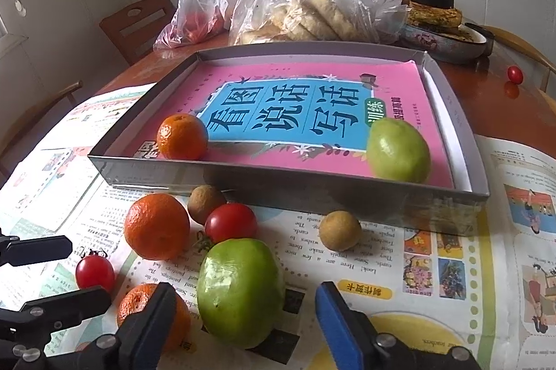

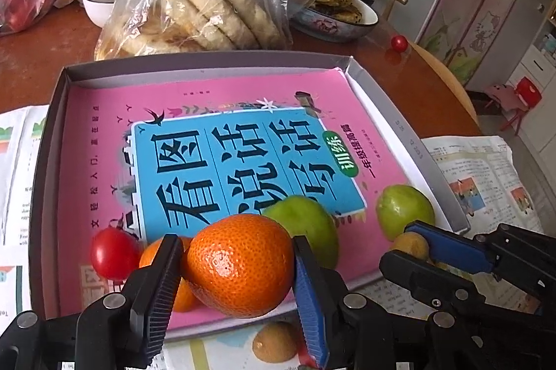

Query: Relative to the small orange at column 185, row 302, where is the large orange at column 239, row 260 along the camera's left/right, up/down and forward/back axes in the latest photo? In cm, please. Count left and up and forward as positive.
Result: [-2.7, 3.6, -3.9]
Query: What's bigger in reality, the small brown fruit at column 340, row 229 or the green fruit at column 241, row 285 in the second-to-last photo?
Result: green fruit
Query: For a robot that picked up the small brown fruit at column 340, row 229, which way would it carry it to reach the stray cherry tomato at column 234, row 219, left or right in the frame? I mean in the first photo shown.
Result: left
